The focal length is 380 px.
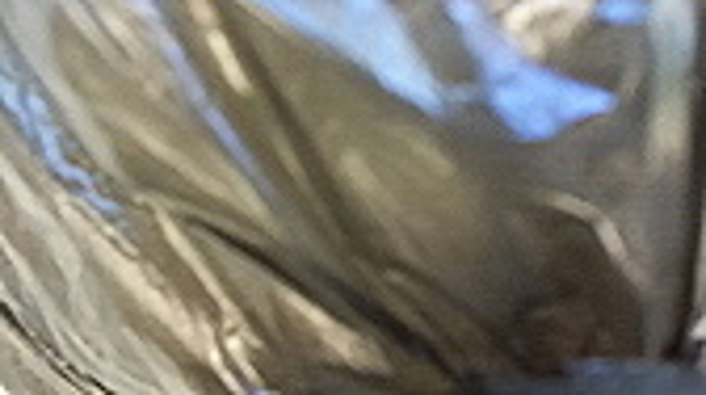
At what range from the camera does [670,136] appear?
9.1 centimetres

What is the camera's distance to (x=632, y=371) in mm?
82

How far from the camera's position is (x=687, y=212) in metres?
0.096

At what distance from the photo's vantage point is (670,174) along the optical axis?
0.306 feet

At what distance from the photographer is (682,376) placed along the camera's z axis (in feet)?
0.249
